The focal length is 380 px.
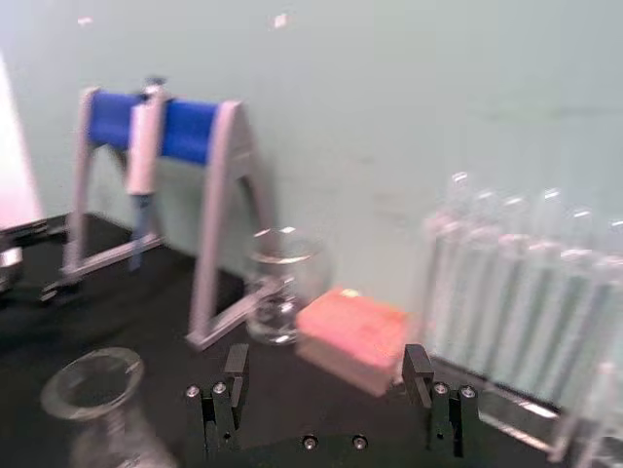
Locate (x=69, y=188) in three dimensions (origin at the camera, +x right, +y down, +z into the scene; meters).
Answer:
(-0.554, -0.105, 0.879)

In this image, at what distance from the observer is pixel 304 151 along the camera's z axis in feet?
1.558

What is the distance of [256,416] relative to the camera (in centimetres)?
36.4

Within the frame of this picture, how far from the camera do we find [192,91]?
0.554m

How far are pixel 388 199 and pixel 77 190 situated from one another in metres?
0.451

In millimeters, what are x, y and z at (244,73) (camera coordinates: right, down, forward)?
(-83, -206, 490)

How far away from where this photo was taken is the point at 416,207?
414 millimetres

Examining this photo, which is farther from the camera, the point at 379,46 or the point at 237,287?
the point at 237,287

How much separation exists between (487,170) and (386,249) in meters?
0.142

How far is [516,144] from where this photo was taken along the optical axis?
34.0 cm

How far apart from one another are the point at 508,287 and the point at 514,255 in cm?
3.5

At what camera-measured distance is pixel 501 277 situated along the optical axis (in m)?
0.376

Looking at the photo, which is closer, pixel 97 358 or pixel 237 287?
pixel 97 358

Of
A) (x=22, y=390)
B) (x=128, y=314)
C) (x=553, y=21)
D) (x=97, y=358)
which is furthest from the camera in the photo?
(x=128, y=314)

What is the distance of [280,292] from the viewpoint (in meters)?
0.434

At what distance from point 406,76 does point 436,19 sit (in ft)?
0.178

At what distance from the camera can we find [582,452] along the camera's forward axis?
322 mm

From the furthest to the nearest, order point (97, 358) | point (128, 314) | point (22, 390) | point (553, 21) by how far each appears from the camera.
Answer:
point (128, 314), point (22, 390), point (553, 21), point (97, 358)

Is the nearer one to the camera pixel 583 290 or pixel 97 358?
pixel 97 358

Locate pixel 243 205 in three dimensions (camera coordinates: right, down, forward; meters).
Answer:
(-0.095, -0.042, 0.559)

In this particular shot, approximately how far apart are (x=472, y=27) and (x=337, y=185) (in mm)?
210

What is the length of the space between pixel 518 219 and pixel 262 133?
32.0 cm

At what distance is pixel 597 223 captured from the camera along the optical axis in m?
0.321
